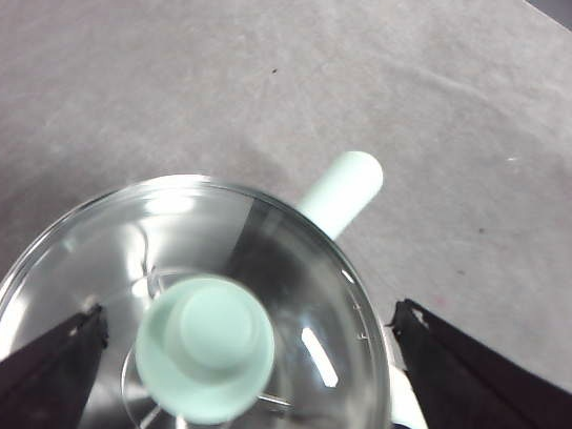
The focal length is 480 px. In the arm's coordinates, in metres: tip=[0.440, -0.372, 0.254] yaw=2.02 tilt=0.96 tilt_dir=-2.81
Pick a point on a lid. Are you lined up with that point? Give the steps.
Lid: pixel (196, 262)
Going straight down, the gripper lands at: (236, 359)
Gap right in the picture ≈ -0.014 m
Gap up in the picture ≈ 0.056 m
Picture right, in the arm's axes = (cos(yaw), sin(yaw)) = (cos(2.02), sin(2.02)) = (-0.434, 0.901)
Picture up, in the arm's axes = (-sin(yaw), cos(yaw)) = (-0.901, -0.434)
Move = gap right · picture right + gap up · picture up = -0.014 · (-0.434, 0.901) + 0.056 · (-0.901, -0.434) = (-0.044, -0.037) m
Target = tip + move = (0.440, -0.372) + (-0.044, -0.037) = (0.396, -0.409) m
Length of the move = √((-0.044)² + (-0.037)²) = 0.057 m
Lined up (within 0.02 m)? 0.057 ≥ 0.02, so no
